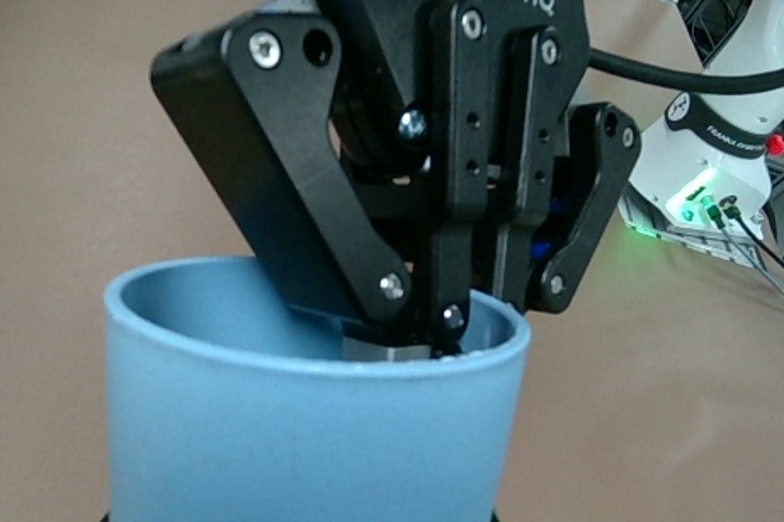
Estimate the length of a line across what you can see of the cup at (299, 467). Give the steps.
Real size: about 6.9 cm
Endpoints: (111, 467), (502, 467)
Apparent size = 502 - 111 = 391 px
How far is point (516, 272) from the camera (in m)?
0.161
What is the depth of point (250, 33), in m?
0.115
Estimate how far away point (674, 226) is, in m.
0.875
